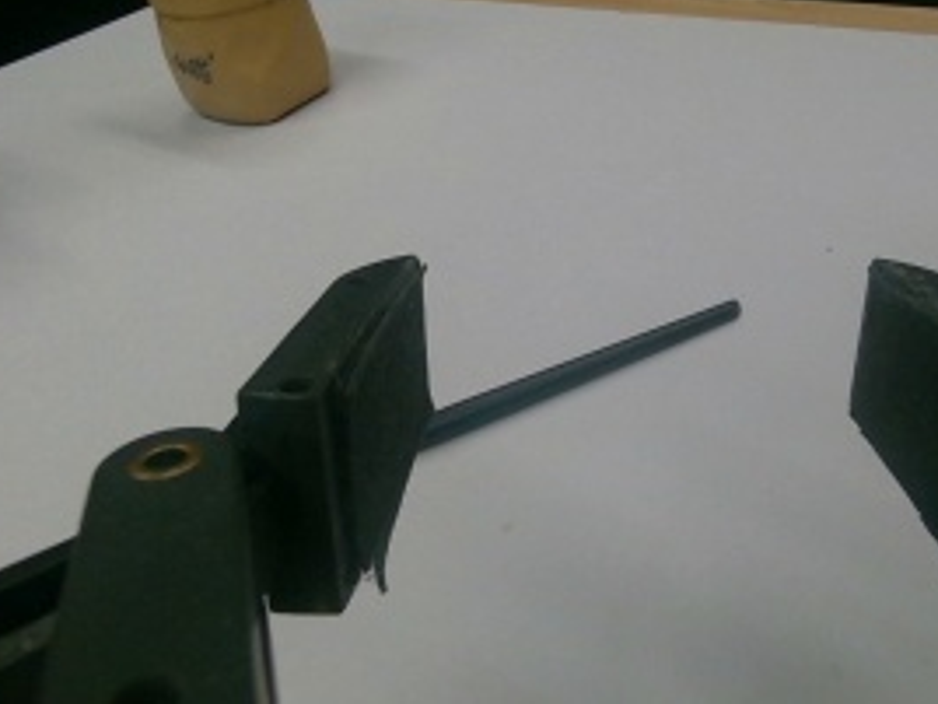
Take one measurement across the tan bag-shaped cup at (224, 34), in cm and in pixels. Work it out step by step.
Real size ≈ 7.7 cm
Edges: (165, 54), (311, 5)
Size in pixels = sqrt((311 - 165)^2 + (54 - 5)^2) = 154 px
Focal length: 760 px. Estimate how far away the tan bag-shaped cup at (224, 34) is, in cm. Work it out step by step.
Depth = focal length * real size / size in pixels = 760 * 7.7 / 154 = 38.0 cm
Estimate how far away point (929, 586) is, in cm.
15.7
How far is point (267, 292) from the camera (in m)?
0.273
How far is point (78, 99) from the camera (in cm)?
45.5
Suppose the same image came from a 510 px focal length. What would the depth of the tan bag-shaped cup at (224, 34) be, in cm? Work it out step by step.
Depth = focal length * real size / size in pixels = 510 * 7.7 / 154 = 25.5 cm
